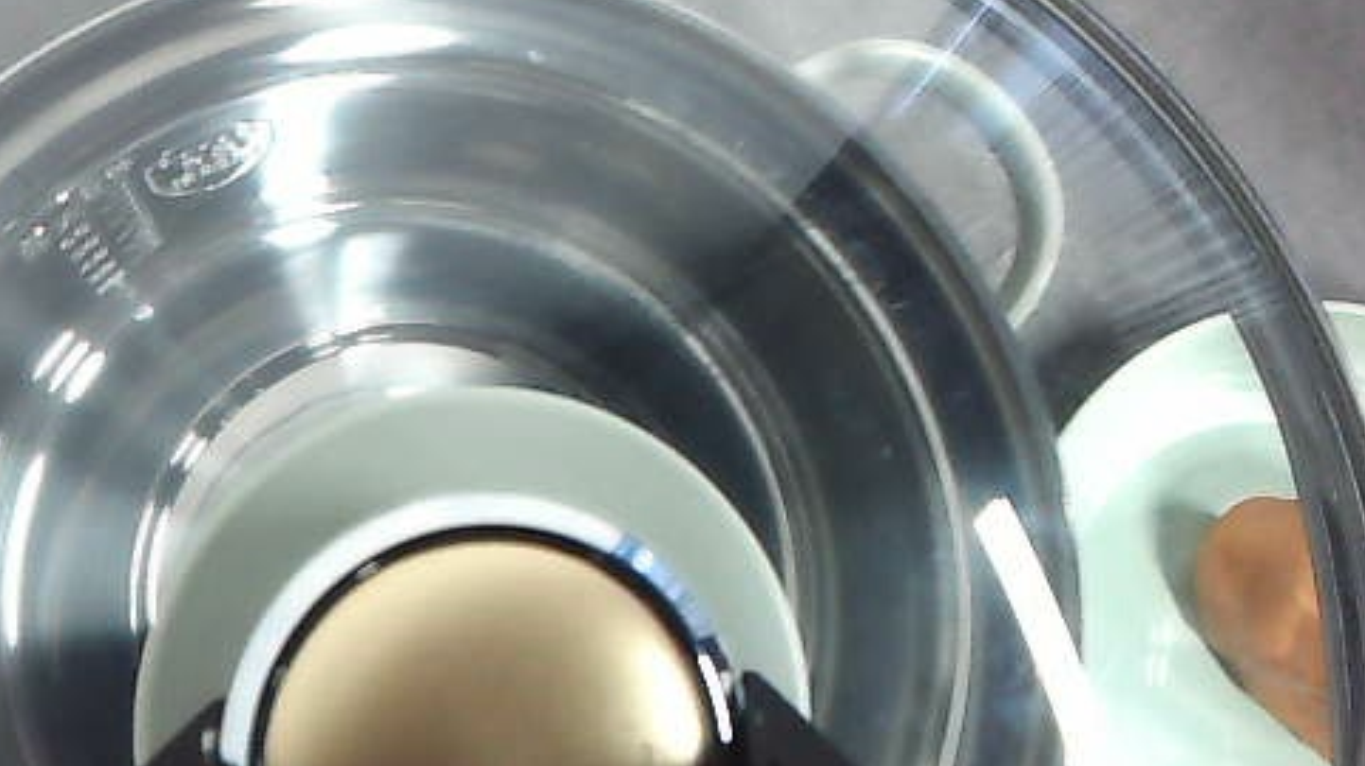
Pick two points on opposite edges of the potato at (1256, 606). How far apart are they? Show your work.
Actual size ≈ 6.5 cm
Edges: (1239, 502), (1275, 717)
Size in the image = √((1275 − 1239)² + (717 − 502)²) = 218 px
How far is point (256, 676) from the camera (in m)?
0.110
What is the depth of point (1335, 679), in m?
0.178
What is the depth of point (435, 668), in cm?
11.0
